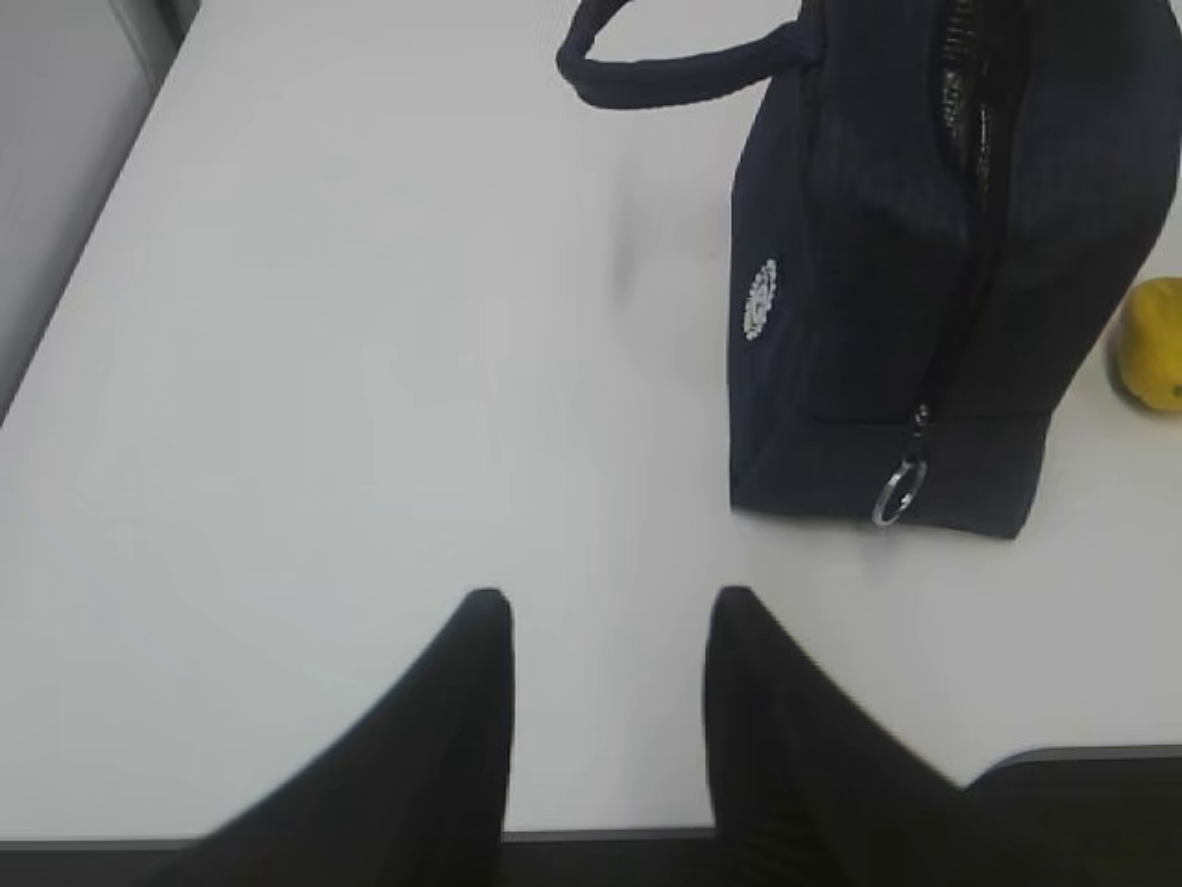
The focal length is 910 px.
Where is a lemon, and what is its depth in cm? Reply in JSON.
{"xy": [1155, 340], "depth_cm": 42.0}
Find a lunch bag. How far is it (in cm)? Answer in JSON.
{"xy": [868, 278], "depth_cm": 30.3}
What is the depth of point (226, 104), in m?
0.649
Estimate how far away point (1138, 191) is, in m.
0.275
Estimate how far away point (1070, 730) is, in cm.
34.3
